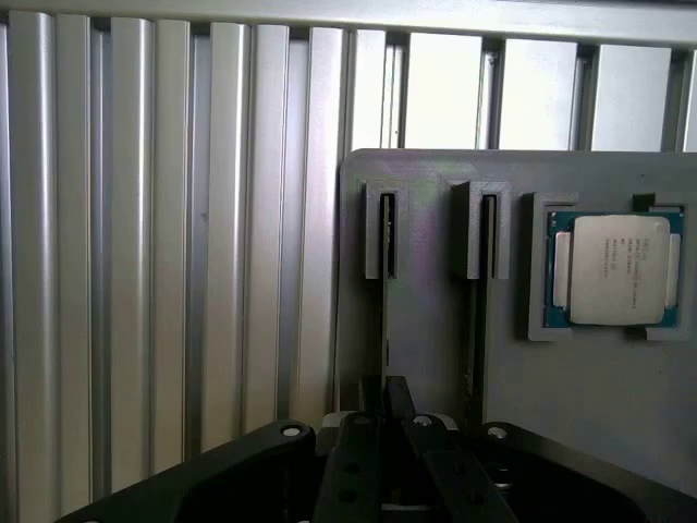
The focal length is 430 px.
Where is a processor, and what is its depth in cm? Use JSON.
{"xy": [612, 270], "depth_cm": 16.1}
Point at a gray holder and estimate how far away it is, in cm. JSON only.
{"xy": [588, 414], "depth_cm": 17.9}
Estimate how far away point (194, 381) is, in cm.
18.5
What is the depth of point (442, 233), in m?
0.173
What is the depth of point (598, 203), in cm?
17.3
